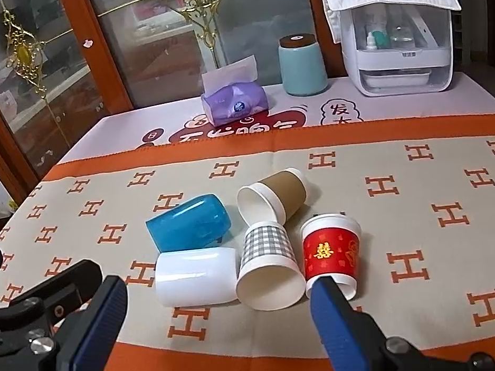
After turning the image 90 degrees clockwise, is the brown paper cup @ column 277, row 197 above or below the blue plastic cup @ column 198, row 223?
below
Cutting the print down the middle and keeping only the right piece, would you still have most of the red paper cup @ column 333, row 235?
yes
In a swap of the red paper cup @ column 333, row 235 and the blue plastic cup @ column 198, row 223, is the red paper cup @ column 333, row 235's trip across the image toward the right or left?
left
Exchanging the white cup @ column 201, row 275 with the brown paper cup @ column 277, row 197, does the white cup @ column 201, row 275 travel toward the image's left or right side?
right
